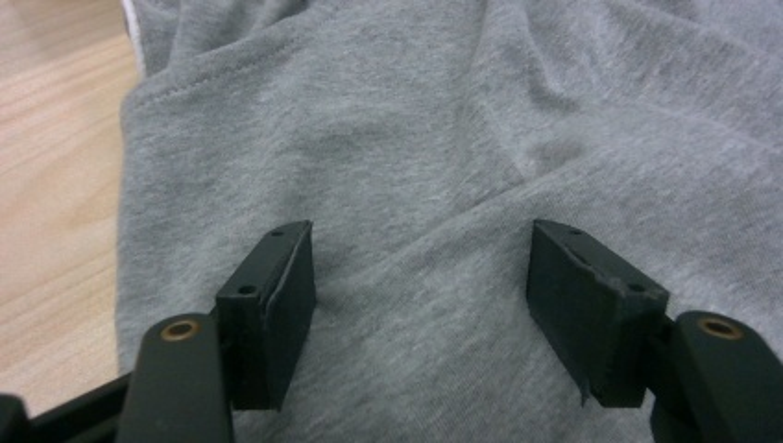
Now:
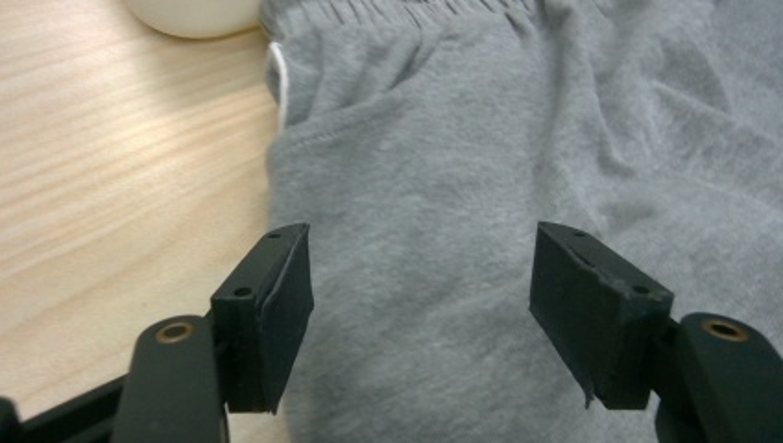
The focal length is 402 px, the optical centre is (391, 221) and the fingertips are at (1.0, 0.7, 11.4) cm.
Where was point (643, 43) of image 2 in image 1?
out of view
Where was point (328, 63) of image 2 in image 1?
[184, 2]
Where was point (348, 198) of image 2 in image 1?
[217, 163]
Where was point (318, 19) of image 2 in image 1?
out of view
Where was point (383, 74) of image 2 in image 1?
[259, 11]
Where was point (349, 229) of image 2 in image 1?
[220, 200]
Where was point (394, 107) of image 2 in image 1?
[272, 50]
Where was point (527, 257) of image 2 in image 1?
[439, 218]
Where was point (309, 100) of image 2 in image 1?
[168, 50]
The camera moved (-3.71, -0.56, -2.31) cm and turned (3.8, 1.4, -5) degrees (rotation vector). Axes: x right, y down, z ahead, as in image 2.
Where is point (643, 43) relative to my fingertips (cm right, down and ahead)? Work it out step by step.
Same point in image 1: out of view, so can't triangulate
Depth by eye ≈ 17.7 cm
Right of the camera ≈ 11.2 cm
Down from the camera ≈ -8.0 cm
From the fingertips = (right, down, depth) − fingertips = (11.2, -8.0, 17.7) − (1.0, 0.7, 11.4) = (10.2, -8.7, 6.3) cm
If I closed now, would that point be between the fingertips? no
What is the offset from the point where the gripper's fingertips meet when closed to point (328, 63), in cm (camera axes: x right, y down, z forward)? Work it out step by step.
Same point in image 1: (184, 2)
Lens distortion: small
With the camera's turn undone = (184, 2) rotated by (-3.8, -1.4, 5) degrees = (197, 16)
Parallax in x = 197 − 328 = -131 px
Pixels from centre = 197 − 391 = -194 px
Depth = (focal length × move right − pixels from centre × move ahead) ÷ parallax = (402 × (-3.71) − (-194) × (-2.31)) ÷ (-131) = (-1491.42 − 448.14) ÷ (-131) = -1939.56 ÷ (-131) = 14.8 cm
Right of the camera = (x − centre x) × depth ÷ focal length = (328 − 391) × 14.8 ÷ 402 = -2.3 cm
Down from the camera = (y − centre y) × depth ÷ focal length = (63 − 221) × 14.8 ÷ 402 = -5.8 cm
From the fingertips = (right, down, depth) − fingertips = (-2.3, -5.8, 14.8) − (1.0, 0.7, 11.4) = (-3.3, -6.5, 3.4) cm
If I closed now, would that point be between the fingertips? no
